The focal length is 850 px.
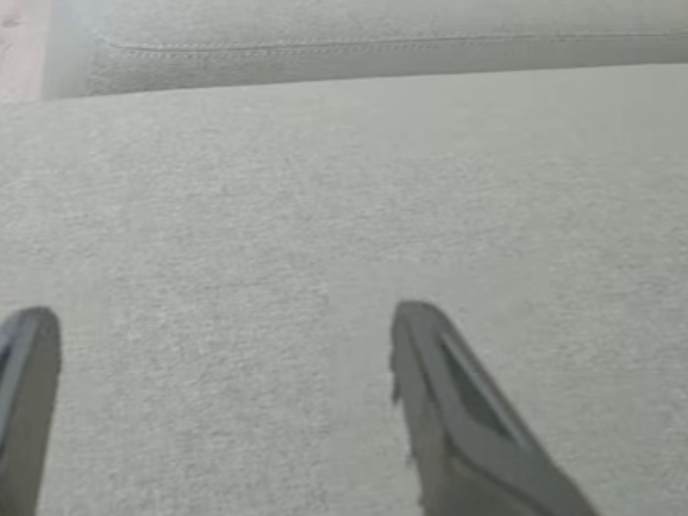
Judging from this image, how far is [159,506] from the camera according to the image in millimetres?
218

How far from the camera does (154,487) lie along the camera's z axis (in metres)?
0.222

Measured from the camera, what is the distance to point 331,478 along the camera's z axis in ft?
0.760

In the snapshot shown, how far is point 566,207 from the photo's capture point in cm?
35.1

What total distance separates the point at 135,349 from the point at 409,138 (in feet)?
0.624

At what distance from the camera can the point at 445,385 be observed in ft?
0.301

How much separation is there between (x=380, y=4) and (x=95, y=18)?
22.4cm

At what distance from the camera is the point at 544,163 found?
38.5 centimetres

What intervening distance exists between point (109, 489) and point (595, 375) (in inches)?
5.99

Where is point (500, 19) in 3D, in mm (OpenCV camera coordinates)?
(120, -186, 681)

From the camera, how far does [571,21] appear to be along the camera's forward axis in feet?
2.291

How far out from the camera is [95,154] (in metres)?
0.376

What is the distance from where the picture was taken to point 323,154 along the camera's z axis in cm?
38.2

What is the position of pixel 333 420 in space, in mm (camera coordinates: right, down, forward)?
(-3, 47, 248)

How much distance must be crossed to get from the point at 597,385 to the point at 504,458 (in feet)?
0.658

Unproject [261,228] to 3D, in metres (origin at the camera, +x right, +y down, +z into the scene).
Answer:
(-0.032, -0.011, 0.326)
